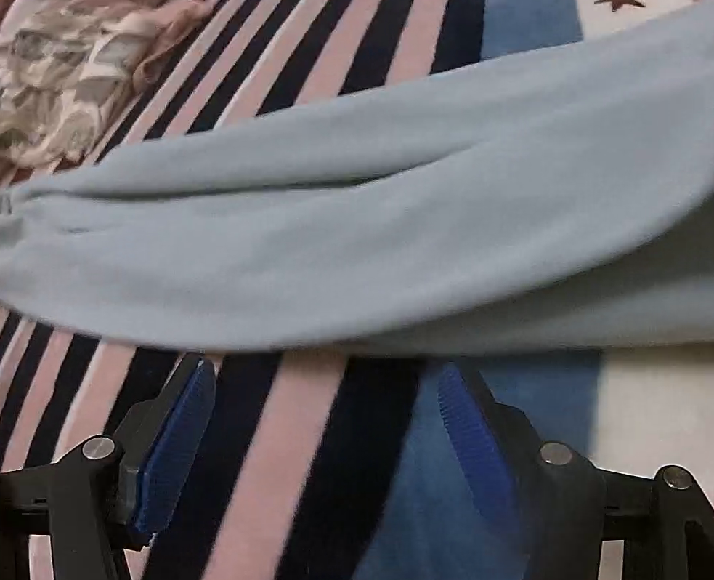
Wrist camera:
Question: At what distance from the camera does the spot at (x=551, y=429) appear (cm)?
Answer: About 13.8cm

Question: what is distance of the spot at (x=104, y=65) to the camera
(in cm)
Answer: About 41.2cm

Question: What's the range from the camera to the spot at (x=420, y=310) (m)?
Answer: About 0.160m

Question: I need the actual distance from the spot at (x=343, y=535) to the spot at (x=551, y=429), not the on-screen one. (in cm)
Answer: About 8.3cm

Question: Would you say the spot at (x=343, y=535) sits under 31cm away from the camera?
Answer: Yes

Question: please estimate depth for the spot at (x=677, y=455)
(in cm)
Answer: About 11.3cm

